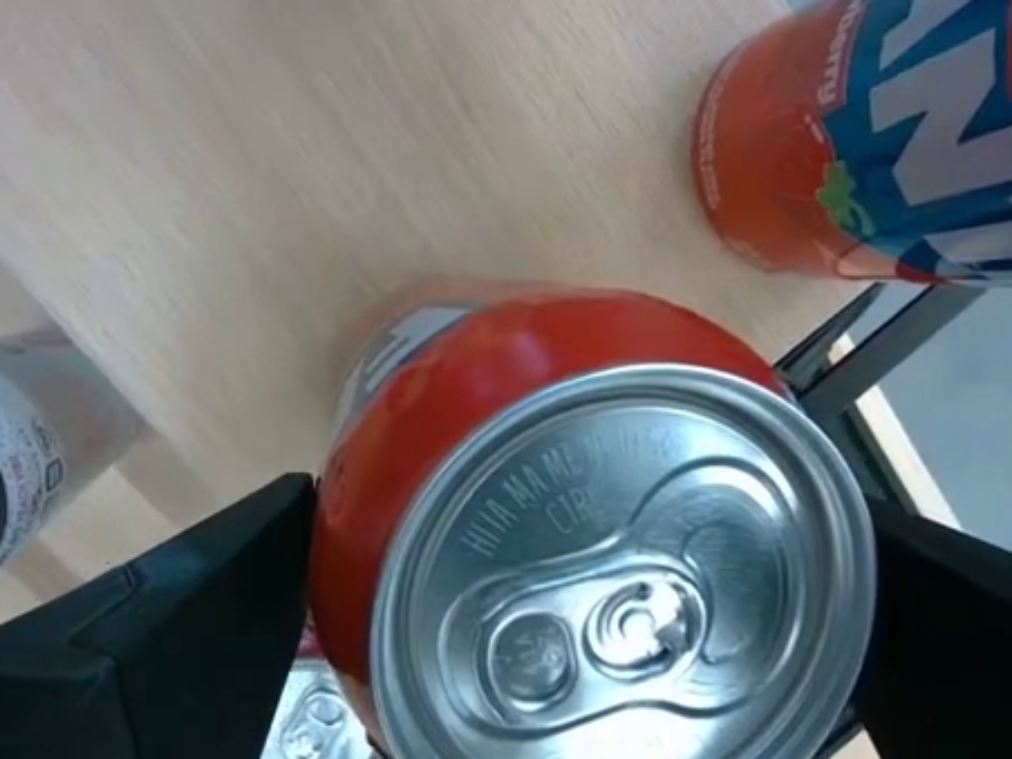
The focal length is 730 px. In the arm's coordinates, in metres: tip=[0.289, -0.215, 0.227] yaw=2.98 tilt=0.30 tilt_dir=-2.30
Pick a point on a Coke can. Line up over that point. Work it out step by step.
Coke can: at (596, 565)
Spot straight below the gripper: (569, 510)
Gap right in the picture: about -0.004 m
Gap up in the picture: about 0.001 m
Picture right, in the arm's axes = (cos(yaw), sin(yaw)) = (cos(2.98), sin(2.98)) = (-0.987, 0.161)
Picture up, in the arm's axes = (-sin(yaw), cos(yaw)) = (-0.161, -0.987)
Move = gap right * picture right + gap up * picture up = -0.004 * (-0.987, 0.161) + 0.001 * (-0.161, -0.987) = (0.004, -0.002) m
Target = tip + move = (0.289, -0.215) + (0.004, -0.002) = (0.293, -0.217) m
Distance to move = sqrt(0.004^2 + (-0.002)^2) = 0.004 m
Already lined up (within 0.02 m)? 0.004 < 0.02, so yes
